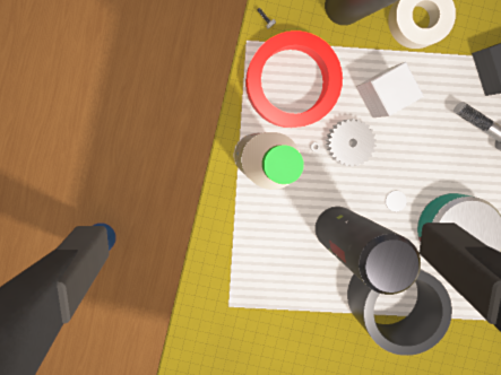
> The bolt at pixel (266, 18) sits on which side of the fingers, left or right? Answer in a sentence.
With respect to the fingers, the bolt at pixel (266, 18) is located on the right.
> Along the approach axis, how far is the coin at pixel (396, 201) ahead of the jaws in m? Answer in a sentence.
The approach depth from the fingertips to the coin at pixel (396, 201) is about 0.318 m.
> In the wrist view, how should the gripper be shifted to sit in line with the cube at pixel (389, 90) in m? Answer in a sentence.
For a straight-on approach to the cube at pixel (389, 90), shift the end effector 0.163 m to the right and 0.023 m up.
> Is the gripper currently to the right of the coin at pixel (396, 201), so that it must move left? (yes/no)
no
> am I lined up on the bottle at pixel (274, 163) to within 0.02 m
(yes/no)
no
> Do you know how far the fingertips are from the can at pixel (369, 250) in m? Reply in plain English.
Straight-line range from the fingertips to the can at pixel (369, 250): 0.234 m.
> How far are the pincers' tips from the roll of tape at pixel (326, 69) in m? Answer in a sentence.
From the end effector fingertips to the roll of tape at pixel (326, 69) it is 0.345 m.
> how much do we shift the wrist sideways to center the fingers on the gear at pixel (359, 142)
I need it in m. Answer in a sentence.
Taken left-right from the claw, the gear at pixel (359, 142) is located 0.142 m to the right.
